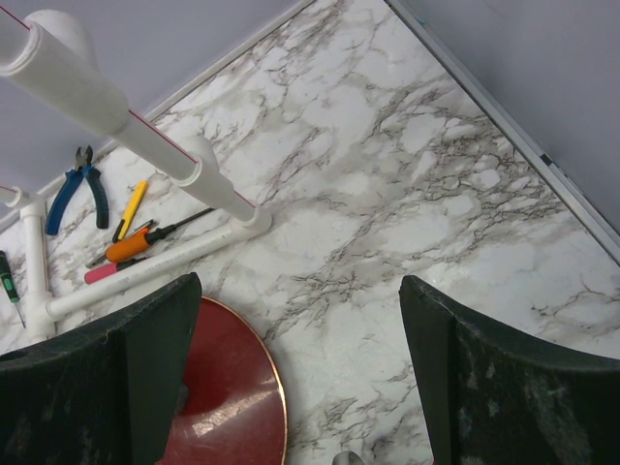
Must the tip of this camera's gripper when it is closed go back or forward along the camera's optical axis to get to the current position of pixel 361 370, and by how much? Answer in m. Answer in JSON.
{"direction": "forward", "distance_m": 0.266}

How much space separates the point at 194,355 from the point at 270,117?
0.333 metres

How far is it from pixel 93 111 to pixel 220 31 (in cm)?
40.2

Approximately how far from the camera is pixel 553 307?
1.227 feet

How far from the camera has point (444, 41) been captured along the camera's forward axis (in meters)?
0.501

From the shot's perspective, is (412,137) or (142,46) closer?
(412,137)

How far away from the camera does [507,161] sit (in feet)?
1.379

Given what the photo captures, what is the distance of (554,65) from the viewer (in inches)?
13.96

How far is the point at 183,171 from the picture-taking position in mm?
318

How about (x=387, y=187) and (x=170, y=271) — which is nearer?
(x=387, y=187)

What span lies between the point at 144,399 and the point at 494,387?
0.285ft

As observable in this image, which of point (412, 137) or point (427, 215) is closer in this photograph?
point (427, 215)

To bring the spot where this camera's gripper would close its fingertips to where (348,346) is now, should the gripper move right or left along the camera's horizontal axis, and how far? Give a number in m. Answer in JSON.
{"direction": "right", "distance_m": 0.045}

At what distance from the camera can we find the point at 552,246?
1.269 ft

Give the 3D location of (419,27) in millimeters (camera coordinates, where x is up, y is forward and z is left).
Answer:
(280, 507, -144)

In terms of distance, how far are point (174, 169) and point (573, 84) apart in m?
0.366

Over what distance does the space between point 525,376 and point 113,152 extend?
672 mm

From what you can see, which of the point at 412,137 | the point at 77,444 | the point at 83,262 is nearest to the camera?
the point at 77,444

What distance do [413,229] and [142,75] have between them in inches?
17.82

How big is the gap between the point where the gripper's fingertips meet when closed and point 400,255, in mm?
302

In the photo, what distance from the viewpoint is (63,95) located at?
21.1cm

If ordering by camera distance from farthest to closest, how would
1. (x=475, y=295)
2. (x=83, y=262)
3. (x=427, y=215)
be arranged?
(x=83, y=262) > (x=427, y=215) > (x=475, y=295)

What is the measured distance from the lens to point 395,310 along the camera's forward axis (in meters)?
0.419

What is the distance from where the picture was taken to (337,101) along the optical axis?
0.505m

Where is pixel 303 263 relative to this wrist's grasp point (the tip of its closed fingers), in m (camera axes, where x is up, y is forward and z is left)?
(-0.016, 0.316, 0.006)

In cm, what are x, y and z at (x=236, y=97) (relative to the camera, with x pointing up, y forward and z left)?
(20.4, 55.9, 11.3)

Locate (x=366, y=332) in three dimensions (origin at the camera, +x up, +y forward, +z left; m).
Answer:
(-0.109, 0.423, -0.060)
